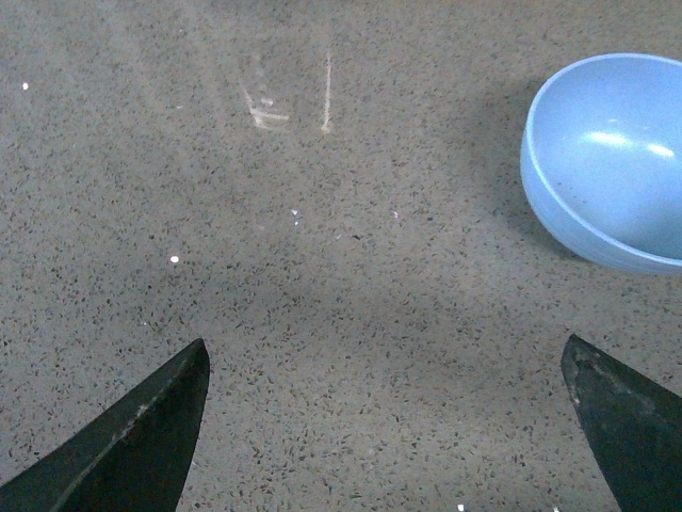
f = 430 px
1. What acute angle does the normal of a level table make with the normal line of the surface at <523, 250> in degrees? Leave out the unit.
0
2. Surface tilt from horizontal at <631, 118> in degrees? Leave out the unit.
59
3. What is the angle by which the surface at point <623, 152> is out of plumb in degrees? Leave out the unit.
68
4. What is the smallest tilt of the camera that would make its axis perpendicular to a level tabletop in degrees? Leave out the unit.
24
